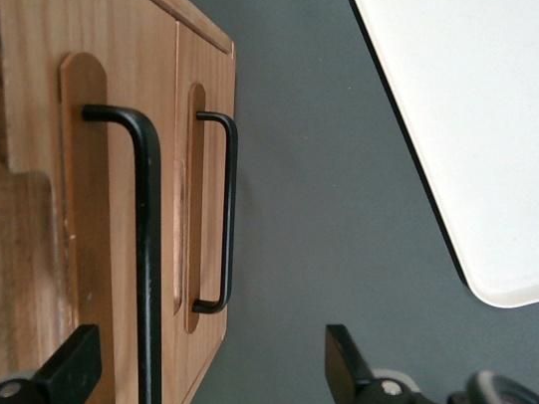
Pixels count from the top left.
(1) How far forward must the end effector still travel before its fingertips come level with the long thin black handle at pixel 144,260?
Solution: 0.9cm
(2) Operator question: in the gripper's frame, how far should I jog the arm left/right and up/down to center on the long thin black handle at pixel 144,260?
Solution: 2.7cm left, 2.7cm up
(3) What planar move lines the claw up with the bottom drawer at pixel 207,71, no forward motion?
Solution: 1.2cm left, 14.0cm up
